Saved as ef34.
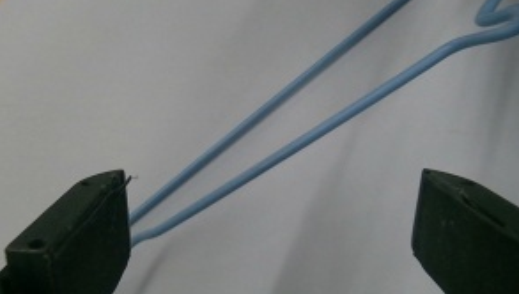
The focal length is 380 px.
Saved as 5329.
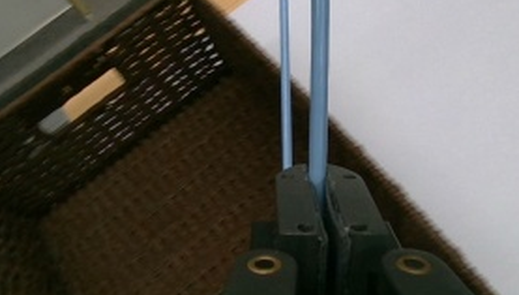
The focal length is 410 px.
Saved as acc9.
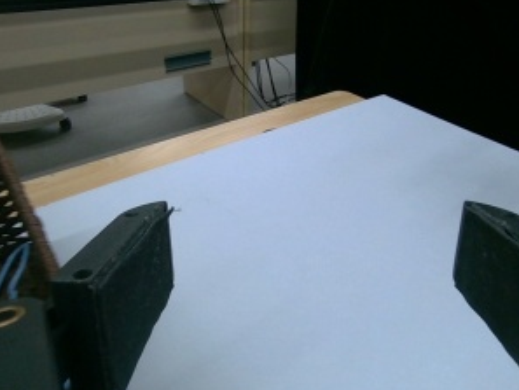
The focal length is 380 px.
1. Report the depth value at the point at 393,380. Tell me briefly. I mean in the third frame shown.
The depth is 0.269 m.
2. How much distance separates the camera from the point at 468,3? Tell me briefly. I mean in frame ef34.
It's roughly 0.216 m from the lens.
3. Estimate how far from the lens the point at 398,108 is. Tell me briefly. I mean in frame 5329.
Approximately 0.373 m.
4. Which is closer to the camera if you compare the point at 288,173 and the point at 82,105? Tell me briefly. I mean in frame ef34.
The point at 288,173.
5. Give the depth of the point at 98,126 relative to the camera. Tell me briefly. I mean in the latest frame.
It's roughly 1.820 m from the lens.
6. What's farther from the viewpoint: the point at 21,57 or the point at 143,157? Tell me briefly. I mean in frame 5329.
The point at 21,57 is further away.
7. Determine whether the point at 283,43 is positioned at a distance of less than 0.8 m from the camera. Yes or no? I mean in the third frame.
no
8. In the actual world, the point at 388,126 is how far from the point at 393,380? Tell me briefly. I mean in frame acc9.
Around 0.436 m, point to point.
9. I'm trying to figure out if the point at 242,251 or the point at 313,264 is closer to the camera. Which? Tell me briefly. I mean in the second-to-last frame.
The nearer one is the point at 313,264.
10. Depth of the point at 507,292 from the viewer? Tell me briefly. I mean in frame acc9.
I'd say 0.077 m.
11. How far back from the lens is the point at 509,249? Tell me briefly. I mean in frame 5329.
I'd estimate 0.299 m.
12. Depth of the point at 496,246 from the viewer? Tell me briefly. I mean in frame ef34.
It's about 0.073 m away.
